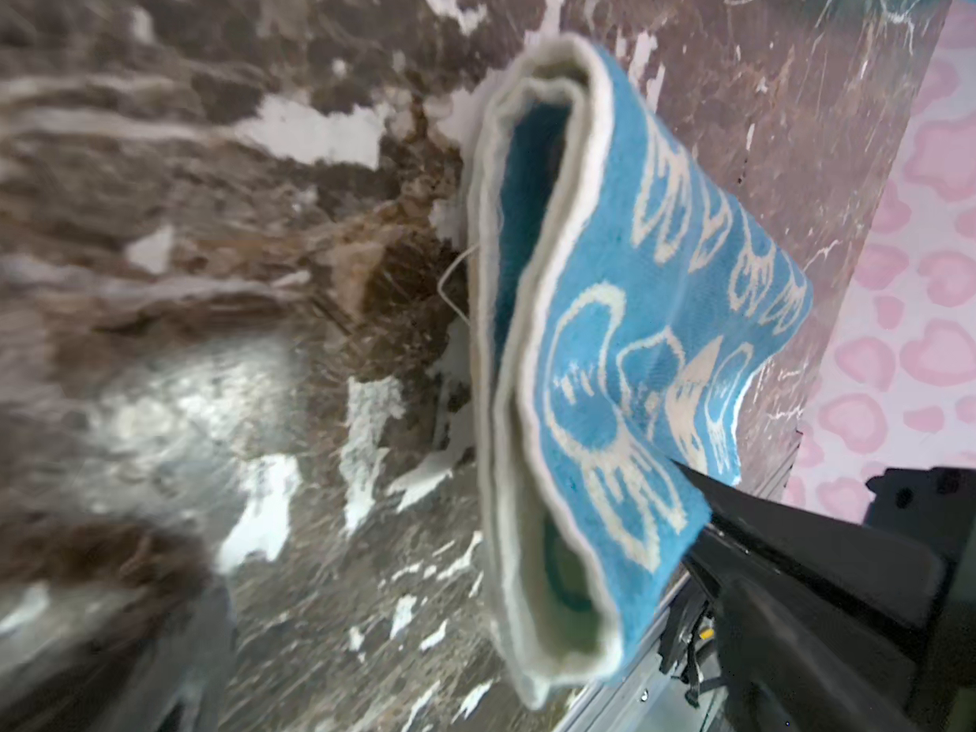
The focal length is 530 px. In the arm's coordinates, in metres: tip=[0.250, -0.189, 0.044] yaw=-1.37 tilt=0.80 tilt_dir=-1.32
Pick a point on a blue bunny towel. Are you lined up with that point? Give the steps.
Blue bunny towel: at (640, 294)
Spot straight below the gripper: (343, 495)
Gap right in the picture: about 0.083 m
Gap up in the picture: about 0.026 m
Picture right, in the arm's axes = (cos(yaw), sin(yaw)) = (cos(-1.37), sin(-1.37)) = (0.199, -0.980)
Picture up, in the arm's axes = (-sin(yaw), cos(yaw)) = (0.980, 0.199)
Move = gap right * picture right + gap up * picture up = 0.083 * (0.199, -0.980) + 0.026 * (0.980, 0.199) = (0.042, -0.076) m
New position = tip + move = (0.250, -0.189) + (0.042, -0.076) = (0.292, -0.265) m
Length of the move = sqrt(0.042^2 + (-0.076)^2) = 0.087 m
Lined up (within 0.02 m)? 0.087 >= 0.02, so no
